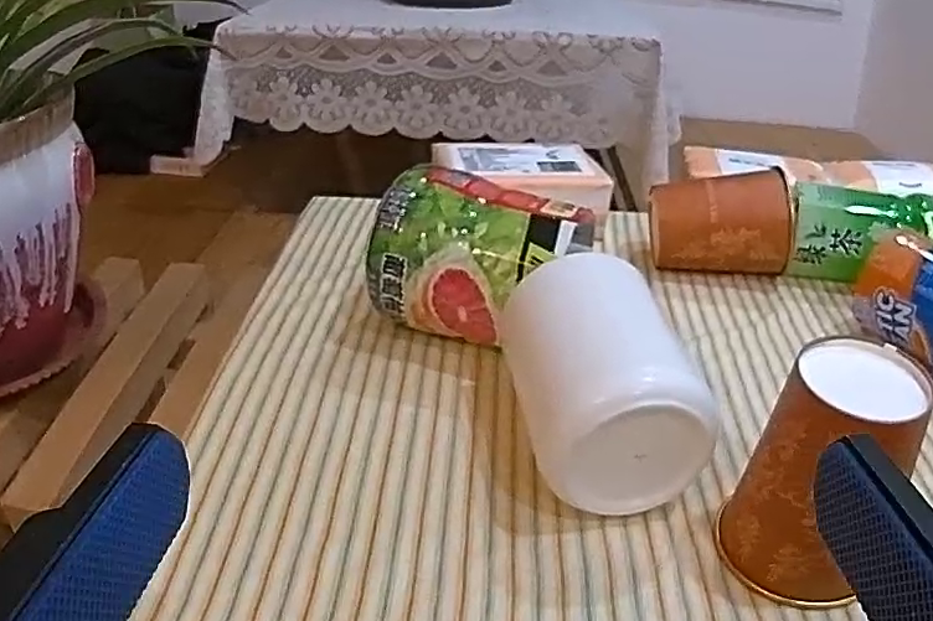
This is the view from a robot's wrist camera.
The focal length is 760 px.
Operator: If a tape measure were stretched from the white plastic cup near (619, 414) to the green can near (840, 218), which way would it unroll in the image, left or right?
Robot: Right
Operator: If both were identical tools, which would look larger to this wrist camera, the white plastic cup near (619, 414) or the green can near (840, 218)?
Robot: The white plastic cup
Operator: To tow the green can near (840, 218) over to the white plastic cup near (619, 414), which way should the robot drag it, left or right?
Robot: Left
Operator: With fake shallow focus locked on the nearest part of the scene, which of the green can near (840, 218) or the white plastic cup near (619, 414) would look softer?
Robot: The green can
